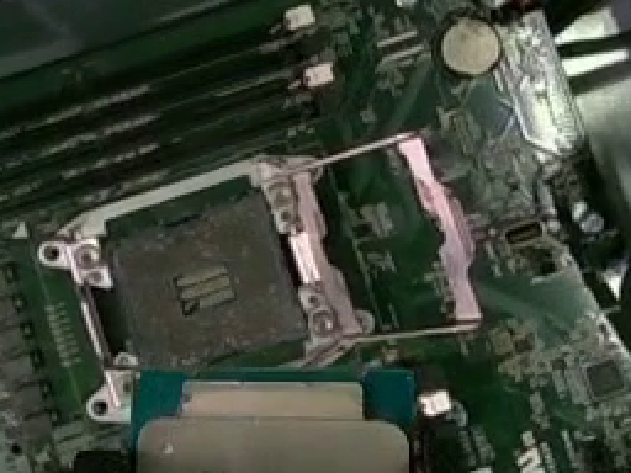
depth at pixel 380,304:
348 millimeters
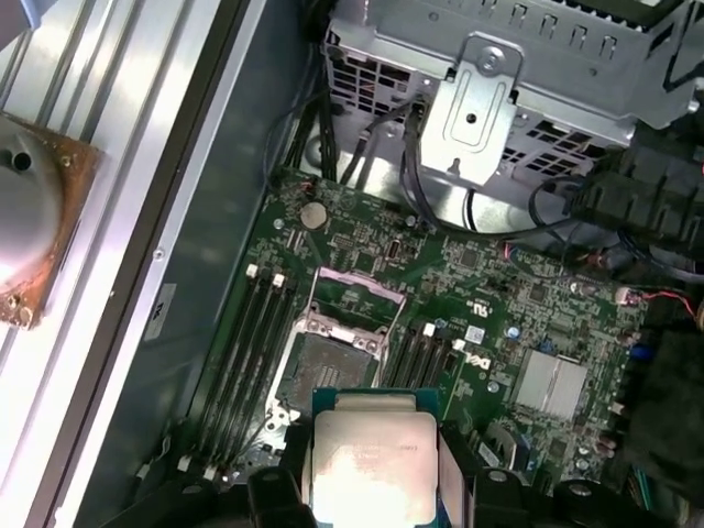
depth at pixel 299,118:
356 millimeters
